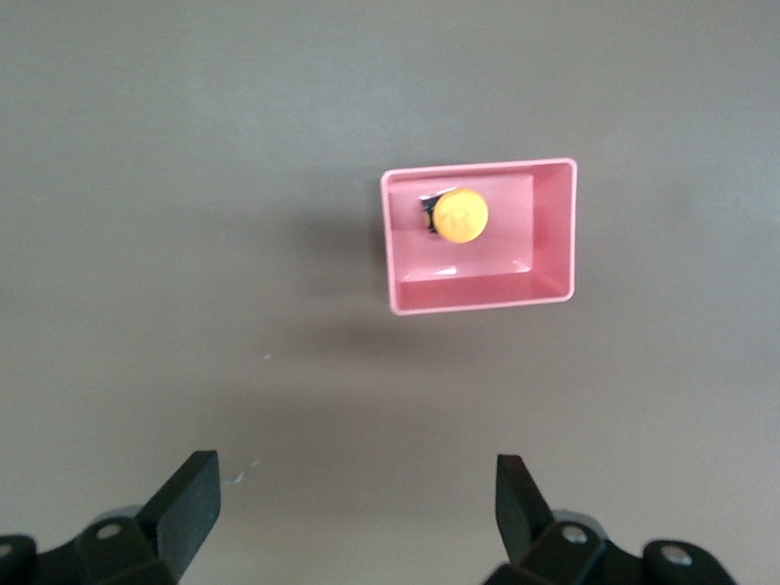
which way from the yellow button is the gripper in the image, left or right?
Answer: left
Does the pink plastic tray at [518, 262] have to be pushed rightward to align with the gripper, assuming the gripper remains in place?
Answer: nope
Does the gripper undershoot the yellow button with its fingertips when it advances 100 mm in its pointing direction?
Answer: yep
